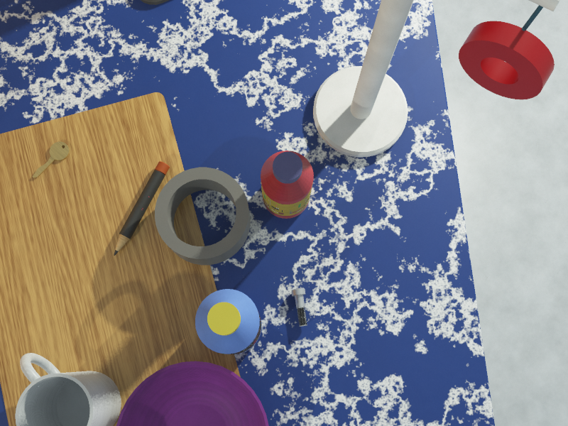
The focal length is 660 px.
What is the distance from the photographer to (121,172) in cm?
78.4

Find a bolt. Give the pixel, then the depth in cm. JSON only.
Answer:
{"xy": [299, 304], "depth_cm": 74.1}

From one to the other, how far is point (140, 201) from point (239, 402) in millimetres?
252

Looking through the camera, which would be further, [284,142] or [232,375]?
[284,142]

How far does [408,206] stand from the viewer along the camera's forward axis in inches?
30.69

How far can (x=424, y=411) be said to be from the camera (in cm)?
73.0

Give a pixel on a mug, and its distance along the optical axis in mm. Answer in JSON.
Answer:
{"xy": [66, 397], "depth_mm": 724}

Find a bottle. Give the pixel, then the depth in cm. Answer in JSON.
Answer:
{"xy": [228, 321], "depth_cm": 60.4}

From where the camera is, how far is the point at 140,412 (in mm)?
702

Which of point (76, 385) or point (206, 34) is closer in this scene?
point (76, 385)

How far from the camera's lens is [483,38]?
1.626 feet

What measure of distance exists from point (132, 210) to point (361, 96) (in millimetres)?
291

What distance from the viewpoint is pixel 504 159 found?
1.687 metres

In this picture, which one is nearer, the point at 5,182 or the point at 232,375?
the point at 232,375

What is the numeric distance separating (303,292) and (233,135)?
20.8cm

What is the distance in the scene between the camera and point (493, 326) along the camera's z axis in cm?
159.6

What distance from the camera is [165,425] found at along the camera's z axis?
2.357 feet

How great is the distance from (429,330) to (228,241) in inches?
9.79

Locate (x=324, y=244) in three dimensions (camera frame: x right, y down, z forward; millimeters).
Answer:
(48, 37, 769)

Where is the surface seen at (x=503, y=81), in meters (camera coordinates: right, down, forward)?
(0.177, -0.106, 0.531)
